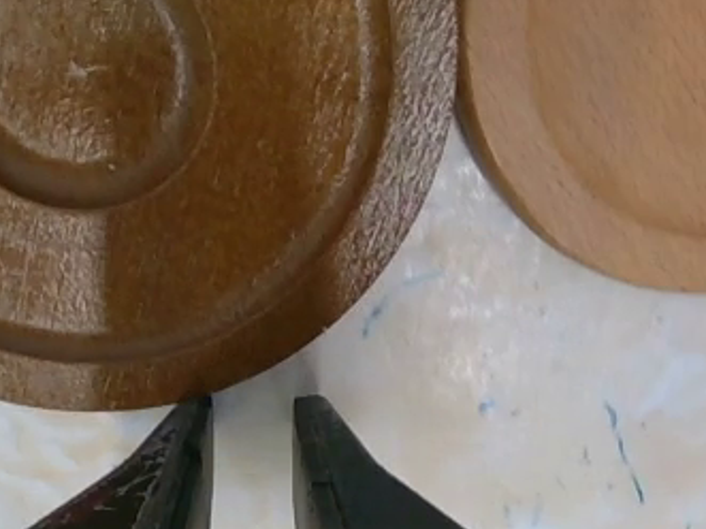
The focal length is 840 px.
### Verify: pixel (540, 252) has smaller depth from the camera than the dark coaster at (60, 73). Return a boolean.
false

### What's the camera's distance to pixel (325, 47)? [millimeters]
approximately 125 mm

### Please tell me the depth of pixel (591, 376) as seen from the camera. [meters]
approximately 0.153 m

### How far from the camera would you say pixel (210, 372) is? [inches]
approximately 5.5 in

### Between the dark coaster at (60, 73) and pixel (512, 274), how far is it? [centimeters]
approximately 8.0 cm

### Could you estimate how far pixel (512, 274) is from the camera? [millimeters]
approximately 145 mm

